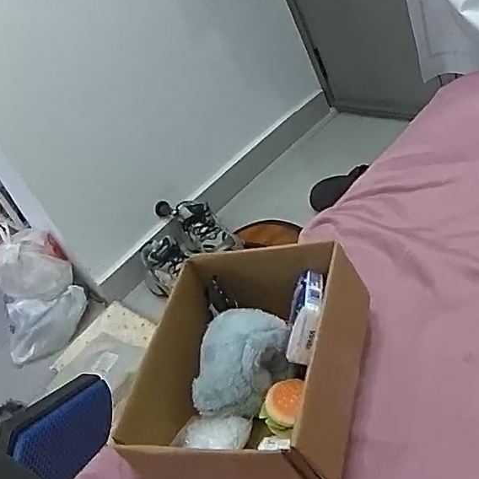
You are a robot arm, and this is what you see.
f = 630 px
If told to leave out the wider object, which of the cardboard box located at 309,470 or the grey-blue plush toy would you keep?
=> The grey-blue plush toy
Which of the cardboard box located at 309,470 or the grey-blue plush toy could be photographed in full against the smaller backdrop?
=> The grey-blue plush toy
